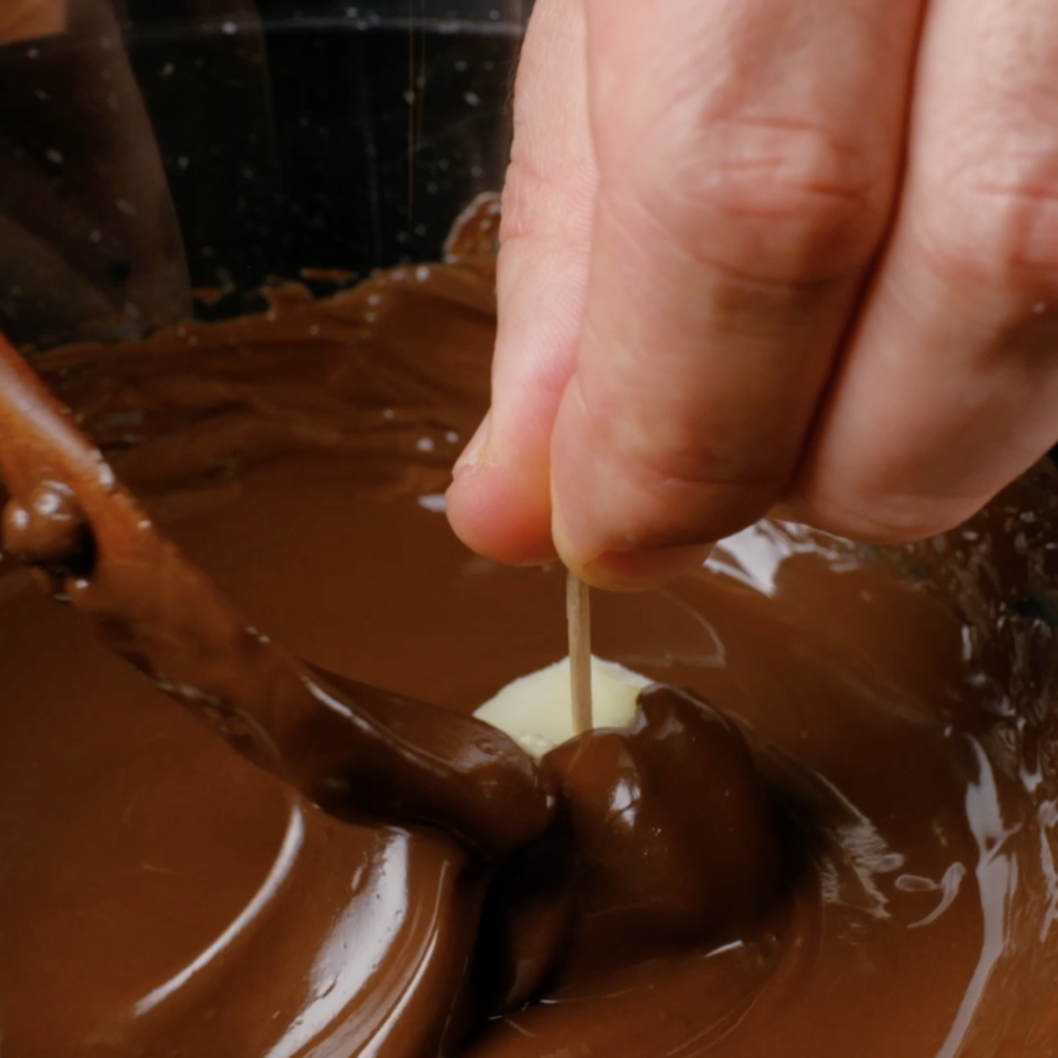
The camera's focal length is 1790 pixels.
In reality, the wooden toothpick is 0.2cm wide.
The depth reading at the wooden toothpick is 15.8cm.
